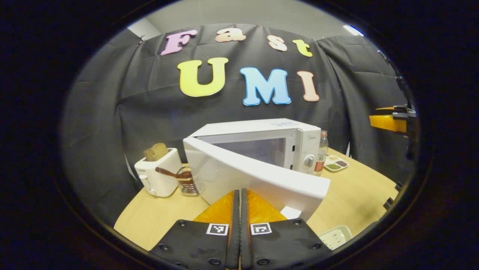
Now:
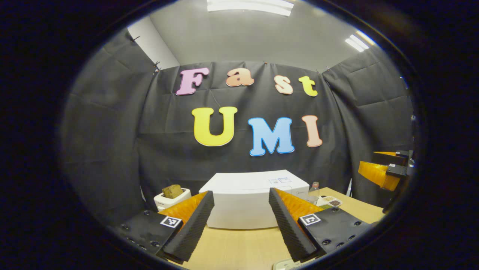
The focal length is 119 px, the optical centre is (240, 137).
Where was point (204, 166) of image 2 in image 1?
[192, 120]
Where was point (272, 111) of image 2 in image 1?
[266, 63]
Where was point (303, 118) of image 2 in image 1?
[298, 73]
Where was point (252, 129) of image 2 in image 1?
[244, 78]
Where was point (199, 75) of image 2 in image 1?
[186, 36]
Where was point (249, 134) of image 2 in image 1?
[241, 83]
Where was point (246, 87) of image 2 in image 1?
[237, 42]
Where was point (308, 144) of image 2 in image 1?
[305, 97]
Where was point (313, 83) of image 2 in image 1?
[307, 46]
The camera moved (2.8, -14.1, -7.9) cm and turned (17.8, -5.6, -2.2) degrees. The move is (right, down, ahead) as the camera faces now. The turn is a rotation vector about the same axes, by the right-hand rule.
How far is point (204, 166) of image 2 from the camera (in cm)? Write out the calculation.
Same point in image 1: (192, 120)
Lens distortion: too large to triangulate
Depth by eye ≈ 85.6 cm
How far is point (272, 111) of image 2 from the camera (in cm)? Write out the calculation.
Same point in image 1: (266, 63)
Lens distortion: too large to triangulate
Depth by eye ≈ 96.0 cm
